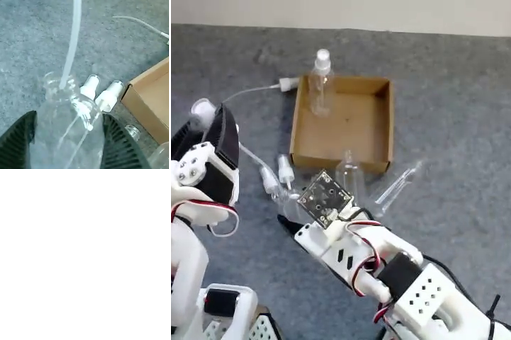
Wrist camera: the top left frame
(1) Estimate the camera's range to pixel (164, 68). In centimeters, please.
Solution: Its depth is about 26.6 centimeters.
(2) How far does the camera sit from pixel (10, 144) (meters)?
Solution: Maybe 0.092 meters.
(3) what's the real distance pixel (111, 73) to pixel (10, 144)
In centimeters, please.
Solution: Around 21.0 centimeters, point to point.
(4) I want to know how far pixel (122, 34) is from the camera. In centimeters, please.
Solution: Pixel (122, 34) sits about 33.2 centimeters away.
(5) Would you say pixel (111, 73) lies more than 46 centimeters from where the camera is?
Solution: No
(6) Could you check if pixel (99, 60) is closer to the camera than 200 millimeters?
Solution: No
